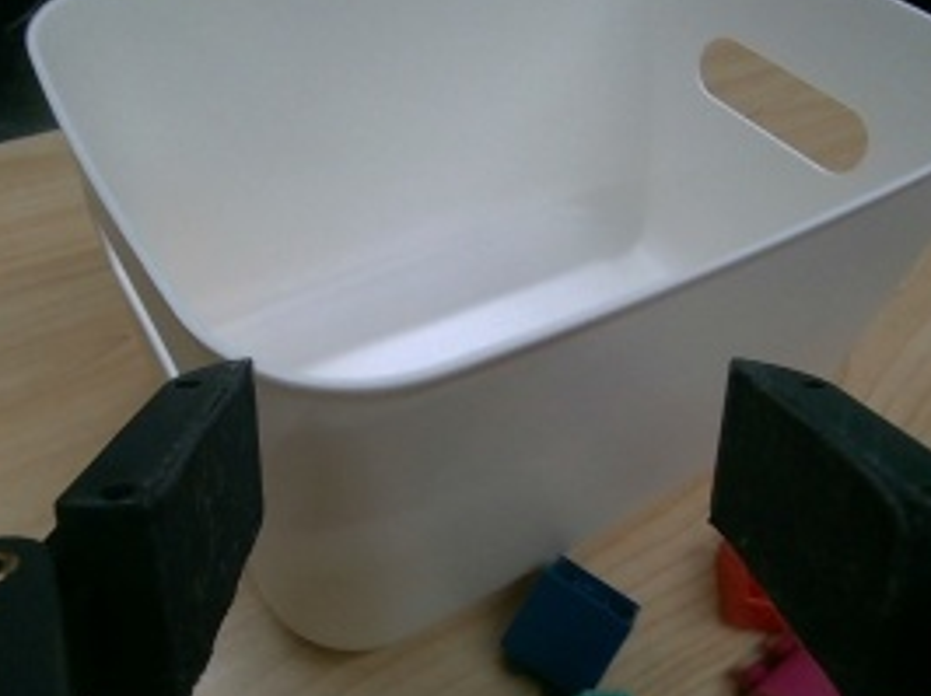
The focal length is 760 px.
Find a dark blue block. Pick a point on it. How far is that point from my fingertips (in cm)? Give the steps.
Where the fingertips would meet: pixel (482, 422), depth ≈ 11.4 cm
Dark blue block: pixel (572, 624), depth ≈ 23.2 cm
Ahead = object depth − fingertip depth = 23.2 − 11.4 = 11.8 cm
Right of the fingertips ≈ 3.8 cm
Down from the fingertips ≈ 7.0 cm
Straight-line distance = √(ahead² + right² + down²) = √(11.8² + 3.8² + 7.0²) = 14.2 cm
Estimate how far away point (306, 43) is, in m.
0.272
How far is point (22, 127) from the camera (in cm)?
156.3
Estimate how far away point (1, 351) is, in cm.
32.1
